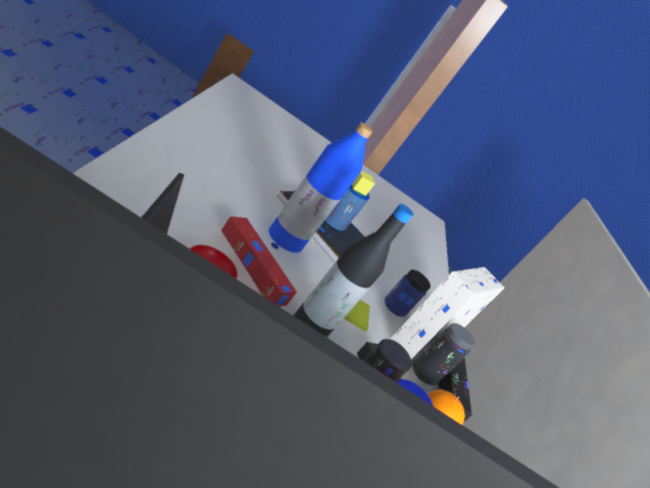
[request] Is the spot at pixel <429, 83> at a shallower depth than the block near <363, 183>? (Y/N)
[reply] N
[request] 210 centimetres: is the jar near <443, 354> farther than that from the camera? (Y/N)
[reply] N
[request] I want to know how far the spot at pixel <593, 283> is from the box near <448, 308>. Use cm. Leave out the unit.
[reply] 67
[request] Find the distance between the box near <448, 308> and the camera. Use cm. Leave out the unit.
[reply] 117
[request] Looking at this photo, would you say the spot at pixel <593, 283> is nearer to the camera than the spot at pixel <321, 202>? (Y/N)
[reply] N
